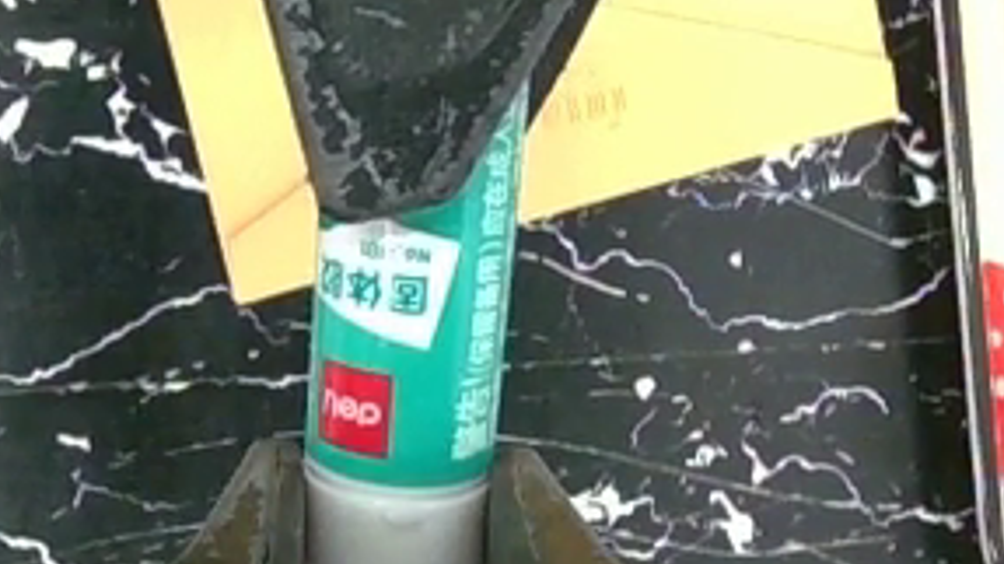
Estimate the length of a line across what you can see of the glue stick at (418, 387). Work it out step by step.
Physical span ≈ 1.8 cm
Endpoints: (310, 378), (498, 395)
Span in pixels = √((498 - 310)² + (395 - 378)²) = 189 px
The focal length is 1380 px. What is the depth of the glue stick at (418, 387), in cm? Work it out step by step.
Distance from the camera = focal length × physical span / span in pixels = 1380 × 1.8 / 189 = 13.1 cm
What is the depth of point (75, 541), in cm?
35.5
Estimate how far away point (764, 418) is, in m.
0.423
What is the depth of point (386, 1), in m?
0.114
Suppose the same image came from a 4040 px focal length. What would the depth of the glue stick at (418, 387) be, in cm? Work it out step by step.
Distance from the camera = focal length × physical span / span in pixels = 4040 × 1.8 / 189 = 38.5 cm
